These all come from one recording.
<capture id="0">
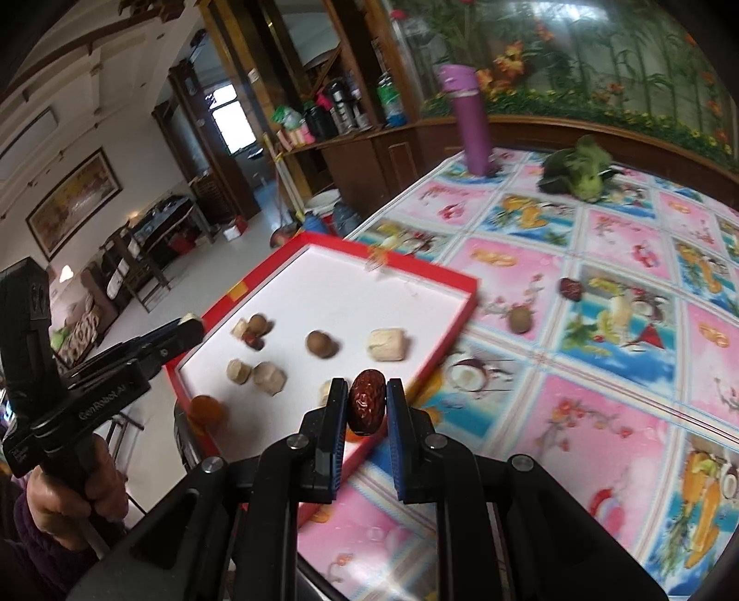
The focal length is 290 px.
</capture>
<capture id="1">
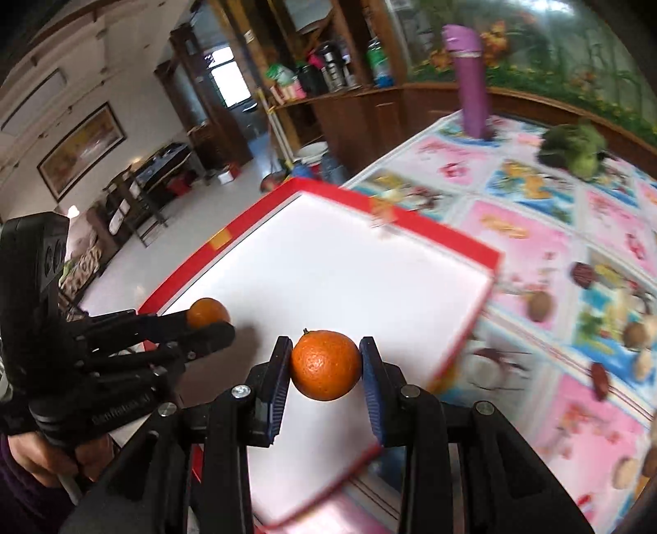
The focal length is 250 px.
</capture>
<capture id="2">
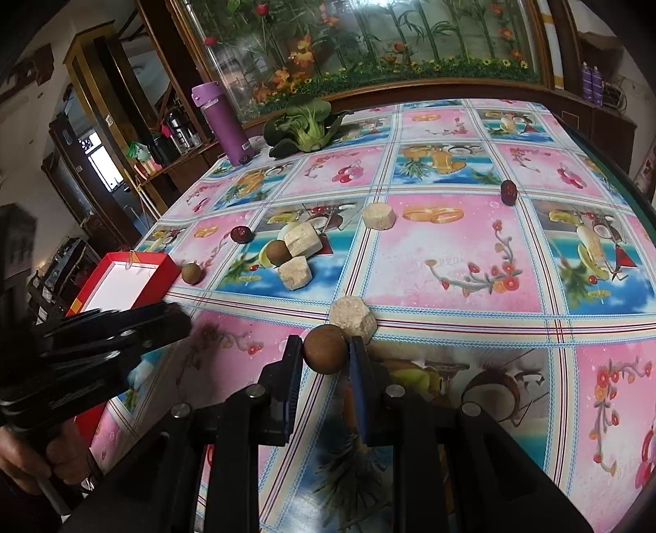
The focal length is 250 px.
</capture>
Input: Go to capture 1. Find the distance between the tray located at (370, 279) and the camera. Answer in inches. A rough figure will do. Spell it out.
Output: eight inches
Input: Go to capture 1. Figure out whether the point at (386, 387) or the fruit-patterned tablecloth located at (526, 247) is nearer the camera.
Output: the point at (386, 387)
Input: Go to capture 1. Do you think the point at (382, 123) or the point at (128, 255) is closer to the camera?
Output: the point at (382, 123)
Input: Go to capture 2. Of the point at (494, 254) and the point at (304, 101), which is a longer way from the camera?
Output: the point at (304, 101)
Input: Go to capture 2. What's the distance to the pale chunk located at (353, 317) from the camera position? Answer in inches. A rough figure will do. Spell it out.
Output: five inches
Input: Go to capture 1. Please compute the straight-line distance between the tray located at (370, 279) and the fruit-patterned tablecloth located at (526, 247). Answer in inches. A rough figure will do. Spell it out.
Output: six inches
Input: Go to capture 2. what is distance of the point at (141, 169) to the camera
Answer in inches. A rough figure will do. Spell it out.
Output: fifty-nine inches
